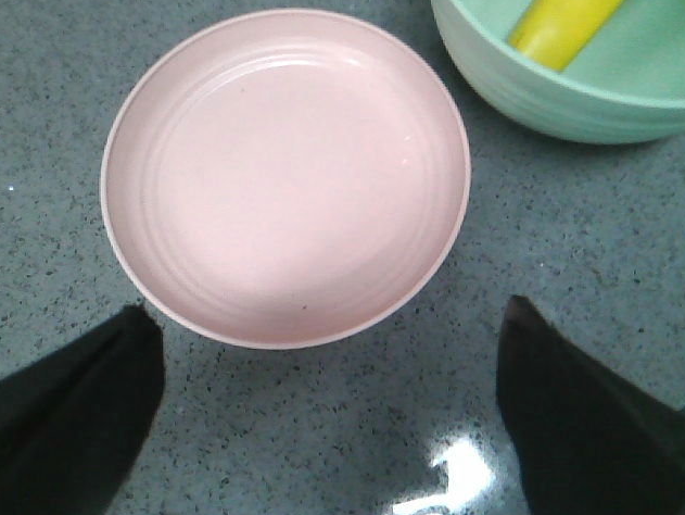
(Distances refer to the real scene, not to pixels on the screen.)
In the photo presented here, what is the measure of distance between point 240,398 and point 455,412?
10.8 centimetres

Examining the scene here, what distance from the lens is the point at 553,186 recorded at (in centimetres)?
30.4

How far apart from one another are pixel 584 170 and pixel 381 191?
0.12 metres

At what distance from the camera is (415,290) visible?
0.26m

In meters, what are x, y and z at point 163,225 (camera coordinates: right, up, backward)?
(-0.099, 0.018, -0.295)

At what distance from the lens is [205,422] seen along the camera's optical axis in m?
0.27

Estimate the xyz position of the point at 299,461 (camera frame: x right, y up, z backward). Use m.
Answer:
(-0.021, -0.099, -0.266)

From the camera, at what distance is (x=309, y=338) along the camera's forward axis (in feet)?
0.85

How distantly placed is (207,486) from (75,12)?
1.020ft

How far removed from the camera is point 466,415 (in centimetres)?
26.9

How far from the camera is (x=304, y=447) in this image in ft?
0.88

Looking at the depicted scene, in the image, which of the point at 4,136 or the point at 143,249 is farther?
the point at 4,136

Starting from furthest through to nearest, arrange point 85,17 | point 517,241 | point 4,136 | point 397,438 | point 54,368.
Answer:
point 85,17 > point 4,136 > point 517,241 > point 397,438 > point 54,368

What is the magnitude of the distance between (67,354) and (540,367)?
3.02 inches

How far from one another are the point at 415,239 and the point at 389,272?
2.3cm

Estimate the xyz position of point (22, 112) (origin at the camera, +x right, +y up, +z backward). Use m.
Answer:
(-0.200, 0.091, -0.332)

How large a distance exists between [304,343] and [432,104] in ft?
0.49

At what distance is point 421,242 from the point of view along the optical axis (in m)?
0.28

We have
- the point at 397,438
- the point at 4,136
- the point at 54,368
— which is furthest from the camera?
the point at 4,136

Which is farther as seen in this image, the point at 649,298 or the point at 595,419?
the point at 649,298

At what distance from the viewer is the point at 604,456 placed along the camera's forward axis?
0.08 meters

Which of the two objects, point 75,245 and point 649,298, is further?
point 75,245

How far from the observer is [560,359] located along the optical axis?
0.09 metres
